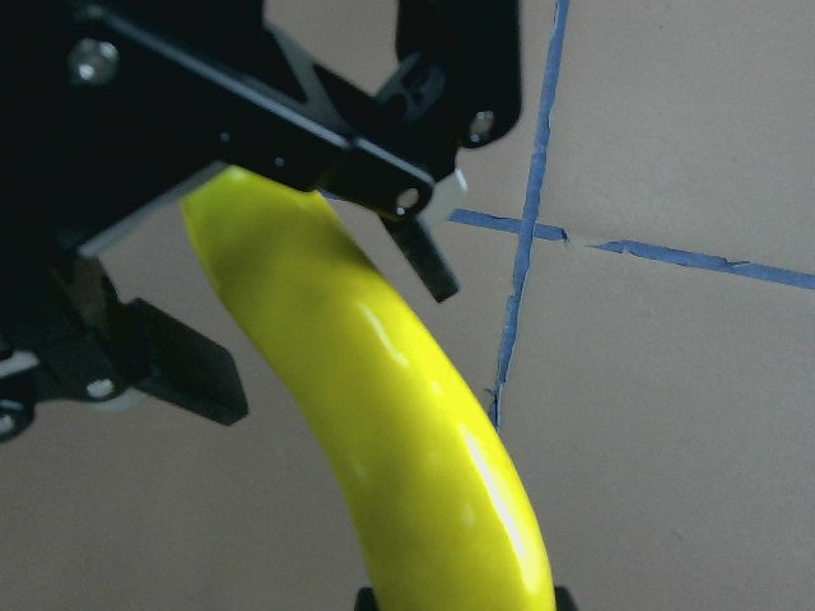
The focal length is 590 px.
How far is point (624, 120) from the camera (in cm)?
40.3
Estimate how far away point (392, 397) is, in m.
0.120
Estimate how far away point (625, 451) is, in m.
0.327
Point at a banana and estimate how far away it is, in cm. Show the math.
Position in the image: (383, 383)
Edge pixels: (312, 431), (450, 360)
Apparent size = √((450 − 312)² + (431 − 360)²) = 155 px
True size ≈ 3.4 cm
Depth = focal length × true size / apparent size = 590 × 3.4 / 155 = 12.9 cm
